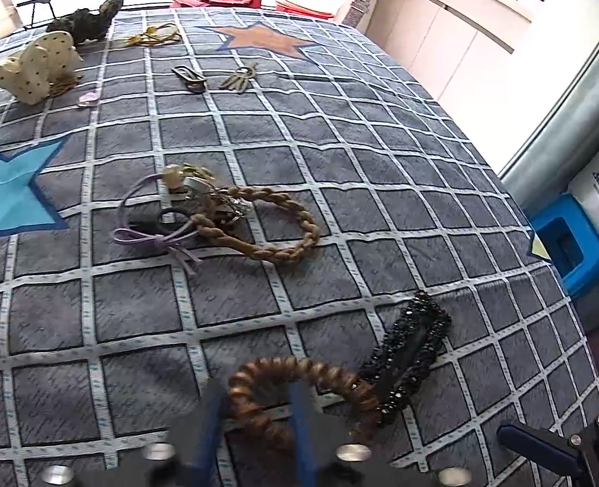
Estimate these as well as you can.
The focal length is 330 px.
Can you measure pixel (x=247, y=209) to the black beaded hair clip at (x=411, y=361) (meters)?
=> 0.111
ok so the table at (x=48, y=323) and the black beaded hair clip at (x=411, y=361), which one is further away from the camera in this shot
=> black beaded hair clip
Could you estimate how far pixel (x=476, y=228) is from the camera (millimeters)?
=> 237
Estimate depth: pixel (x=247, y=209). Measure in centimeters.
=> 17.2
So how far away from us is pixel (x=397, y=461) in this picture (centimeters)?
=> 12.0
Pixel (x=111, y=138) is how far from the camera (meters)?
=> 0.183
